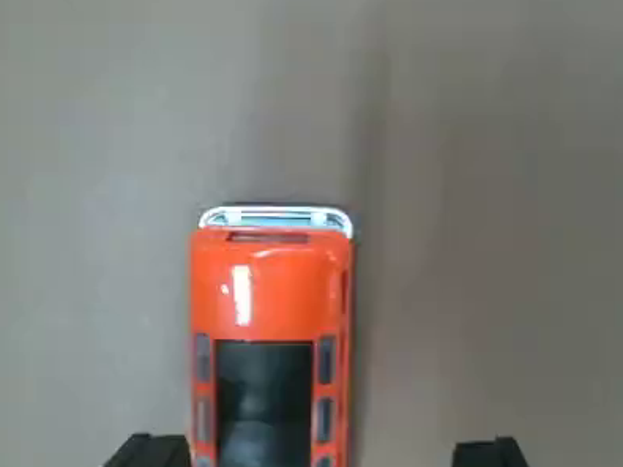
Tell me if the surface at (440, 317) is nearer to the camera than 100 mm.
no

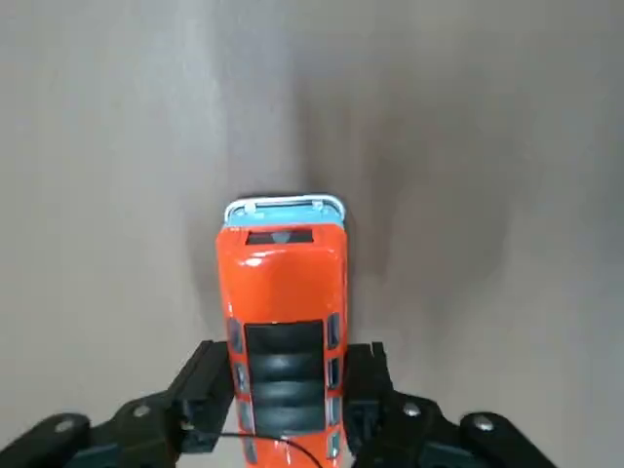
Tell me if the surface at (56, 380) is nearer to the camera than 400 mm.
yes

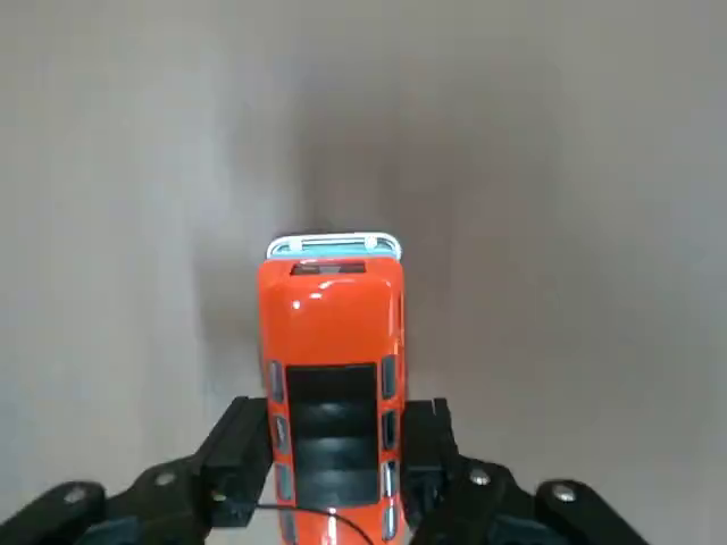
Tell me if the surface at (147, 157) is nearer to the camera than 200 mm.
yes

